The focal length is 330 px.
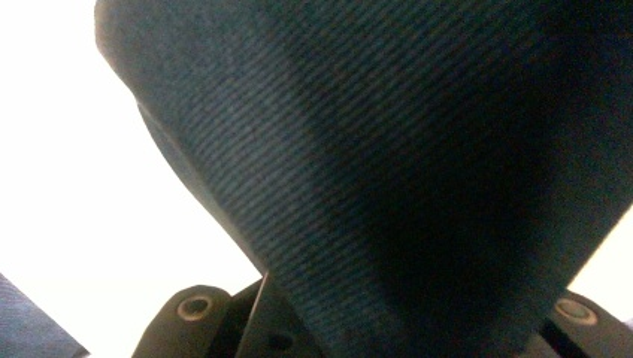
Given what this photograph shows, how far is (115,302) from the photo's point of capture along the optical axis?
21.2 centimetres

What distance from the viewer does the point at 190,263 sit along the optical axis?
0.203 meters

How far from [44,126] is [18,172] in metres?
0.035

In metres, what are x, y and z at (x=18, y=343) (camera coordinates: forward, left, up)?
(0.308, 0.283, -0.157)

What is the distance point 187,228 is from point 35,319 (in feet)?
0.766

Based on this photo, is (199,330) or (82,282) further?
(82,282)

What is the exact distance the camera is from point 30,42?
17.4cm

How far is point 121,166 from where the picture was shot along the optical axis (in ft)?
0.621

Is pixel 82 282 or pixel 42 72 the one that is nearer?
pixel 42 72

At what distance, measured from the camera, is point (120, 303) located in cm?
21.2

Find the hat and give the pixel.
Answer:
[388, 185]

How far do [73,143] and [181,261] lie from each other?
0.306 ft

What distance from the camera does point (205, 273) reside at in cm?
20.4

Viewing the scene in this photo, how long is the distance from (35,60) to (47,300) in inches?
6.03

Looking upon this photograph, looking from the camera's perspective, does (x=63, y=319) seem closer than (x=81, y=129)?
No

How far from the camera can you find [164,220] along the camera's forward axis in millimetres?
197

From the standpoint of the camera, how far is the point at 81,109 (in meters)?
0.182

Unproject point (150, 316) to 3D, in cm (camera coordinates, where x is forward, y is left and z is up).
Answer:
(21.4, 11.0, -9.1)
